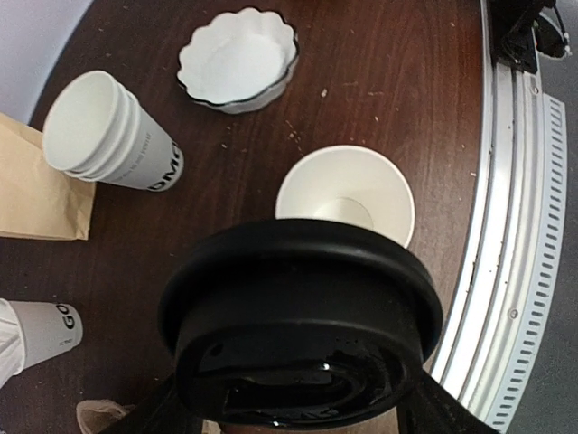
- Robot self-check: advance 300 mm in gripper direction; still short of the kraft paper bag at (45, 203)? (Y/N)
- N
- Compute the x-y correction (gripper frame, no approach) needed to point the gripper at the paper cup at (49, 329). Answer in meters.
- 0.292 m left and 0.130 m down
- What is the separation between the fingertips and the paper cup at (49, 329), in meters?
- 0.342 m
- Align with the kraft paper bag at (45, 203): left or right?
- left
